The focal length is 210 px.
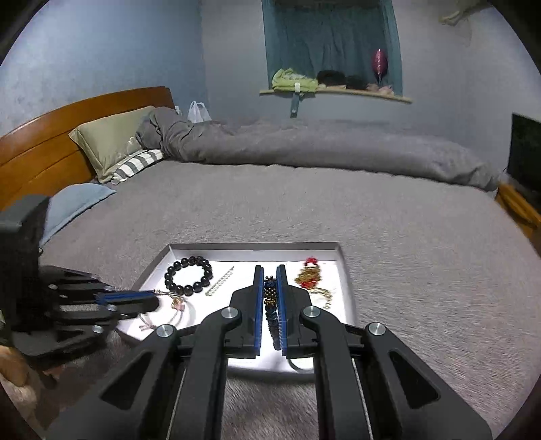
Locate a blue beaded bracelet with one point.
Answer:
(272, 305)

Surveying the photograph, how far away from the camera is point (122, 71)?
0.963m

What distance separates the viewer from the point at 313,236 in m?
0.368

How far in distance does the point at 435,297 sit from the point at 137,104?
5.990 feet

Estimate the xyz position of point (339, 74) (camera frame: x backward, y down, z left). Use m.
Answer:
(-1.671, -1.532, -0.747)

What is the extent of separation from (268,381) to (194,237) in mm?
308

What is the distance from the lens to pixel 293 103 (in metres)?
1.881

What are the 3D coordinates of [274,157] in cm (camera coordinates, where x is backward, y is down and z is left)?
(-72.5, -23.2, -2.5)

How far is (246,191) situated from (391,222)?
15.00 inches

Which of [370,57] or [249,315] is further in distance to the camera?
[370,57]

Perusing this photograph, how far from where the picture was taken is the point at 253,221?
1.418 feet

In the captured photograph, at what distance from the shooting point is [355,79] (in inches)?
68.56

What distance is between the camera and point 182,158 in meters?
0.916

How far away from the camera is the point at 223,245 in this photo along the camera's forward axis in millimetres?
323

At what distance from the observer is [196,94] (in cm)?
184.8

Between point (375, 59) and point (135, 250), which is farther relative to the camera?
point (375, 59)

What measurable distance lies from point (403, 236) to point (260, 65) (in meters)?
2.218
